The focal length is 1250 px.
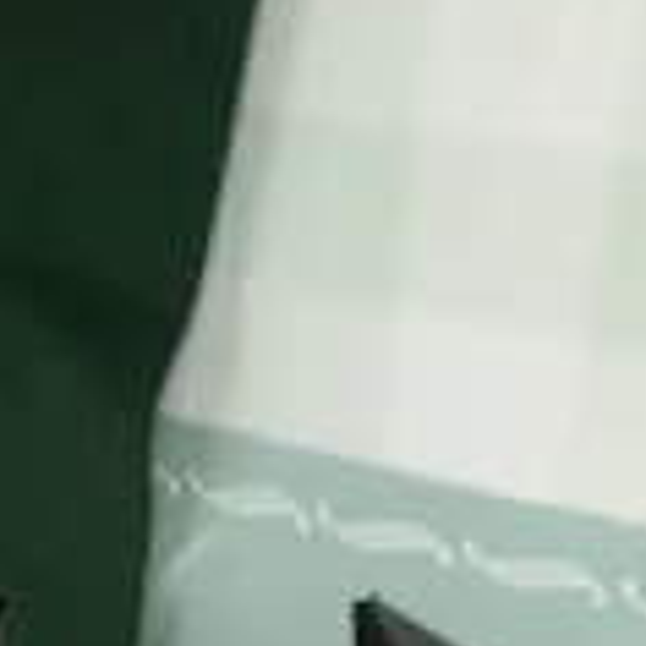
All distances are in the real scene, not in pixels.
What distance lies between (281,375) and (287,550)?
0.161 feet

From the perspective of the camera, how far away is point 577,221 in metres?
0.258

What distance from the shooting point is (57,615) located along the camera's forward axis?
35.0cm

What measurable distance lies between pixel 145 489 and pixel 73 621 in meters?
0.056

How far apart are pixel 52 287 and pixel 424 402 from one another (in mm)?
96

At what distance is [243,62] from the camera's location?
0.882ft

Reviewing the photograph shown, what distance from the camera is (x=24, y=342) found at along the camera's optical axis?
12.41 inches

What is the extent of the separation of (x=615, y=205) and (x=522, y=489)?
69 mm

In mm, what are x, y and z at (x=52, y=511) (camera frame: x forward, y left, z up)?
(336, 74, -52)

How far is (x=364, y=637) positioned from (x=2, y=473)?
17.6cm

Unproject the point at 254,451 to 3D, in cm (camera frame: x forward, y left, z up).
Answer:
(30.7, 1.7, -3.2)

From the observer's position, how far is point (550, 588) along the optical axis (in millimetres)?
292

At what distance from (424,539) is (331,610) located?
35 millimetres

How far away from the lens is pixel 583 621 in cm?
29.3

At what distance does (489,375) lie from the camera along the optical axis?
278mm

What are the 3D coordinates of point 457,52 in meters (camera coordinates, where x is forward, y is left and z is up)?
(0.254, -0.026, 0.053)

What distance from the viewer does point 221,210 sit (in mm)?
284

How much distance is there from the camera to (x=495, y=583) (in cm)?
29.7
